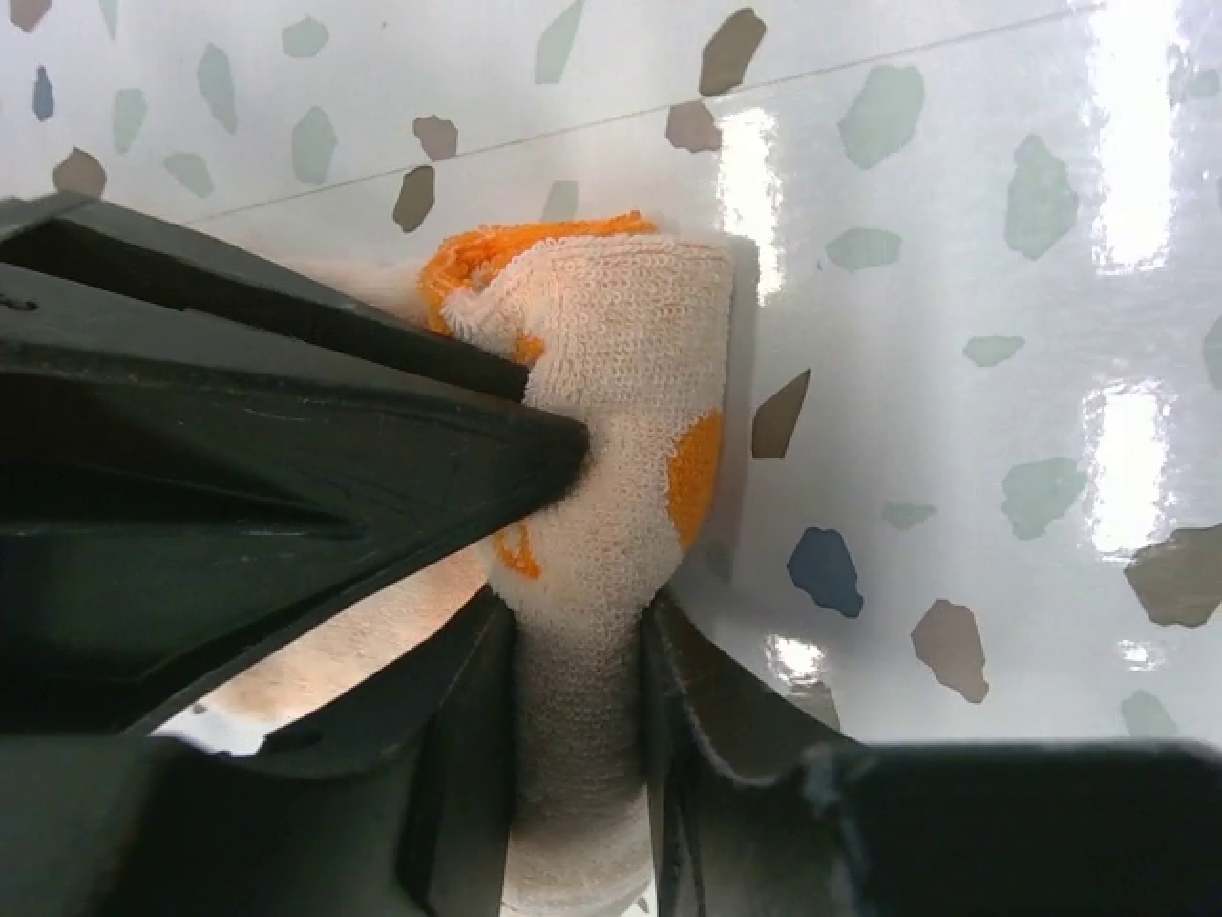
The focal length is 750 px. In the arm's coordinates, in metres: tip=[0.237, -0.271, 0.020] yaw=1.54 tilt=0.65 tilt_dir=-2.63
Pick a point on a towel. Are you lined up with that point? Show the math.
Towel: pixel (611, 363)
Spot straight below the gripper: (601, 567)
Error right in the image ≈ 0.012 m
Error up in the image ≈ 0.047 m
Image right, in the arm's axes = (cos(yaw), sin(yaw)) = (cos(1.54), sin(1.54)) = (0.031, 1.000)
Image up, in the arm's axes = (-sin(yaw), cos(yaw)) = (-1.000, 0.031)
Move = error right × image right + error up × image up = 0.012 × (0.031, 1.000) + 0.047 × (-1.000, 0.031) = (-0.047, 0.013) m
Target = tip + move = (0.237, -0.271) + (-0.047, 0.013) = (0.190, -0.258) m
Length of the move = √((-0.047)² + 0.013²) = 0.049 m
Lined up (within 0.02 m)? 0.049 ≥ 0.02, so no
